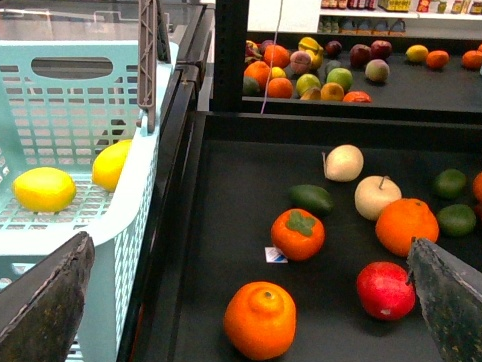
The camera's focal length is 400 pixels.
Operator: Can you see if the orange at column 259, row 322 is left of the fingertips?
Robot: no
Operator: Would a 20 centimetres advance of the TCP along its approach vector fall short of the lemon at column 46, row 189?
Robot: yes
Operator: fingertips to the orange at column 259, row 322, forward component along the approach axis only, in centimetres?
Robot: 24.4 centimetres
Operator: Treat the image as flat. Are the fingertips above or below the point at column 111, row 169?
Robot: below
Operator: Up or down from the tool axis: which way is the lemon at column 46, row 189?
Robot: down
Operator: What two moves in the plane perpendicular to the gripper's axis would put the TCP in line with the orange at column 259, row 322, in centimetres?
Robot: right 4.5 centimetres, down 33.9 centimetres
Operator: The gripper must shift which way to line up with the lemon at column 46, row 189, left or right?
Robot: left
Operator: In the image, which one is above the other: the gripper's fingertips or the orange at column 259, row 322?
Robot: the gripper's fingertips
